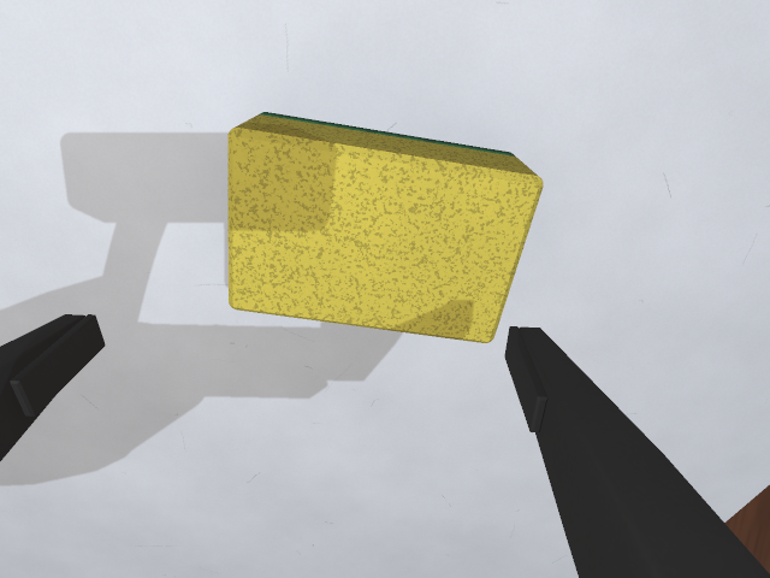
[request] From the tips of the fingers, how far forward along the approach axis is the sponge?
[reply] 2.8 centimetres ahead.
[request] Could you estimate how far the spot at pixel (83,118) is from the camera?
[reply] I'd say 15.3 centimetres.
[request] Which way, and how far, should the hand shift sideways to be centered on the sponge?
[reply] Best guess: 1.8 centimetres to the right.
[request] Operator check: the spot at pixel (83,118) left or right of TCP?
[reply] The answer is left.
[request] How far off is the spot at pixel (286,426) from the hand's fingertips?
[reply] The fingertips are 11.6 centimetres from the spot at pixel (286,426).
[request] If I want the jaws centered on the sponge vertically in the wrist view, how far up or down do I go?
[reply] Roughly 2.0 centimetres up.
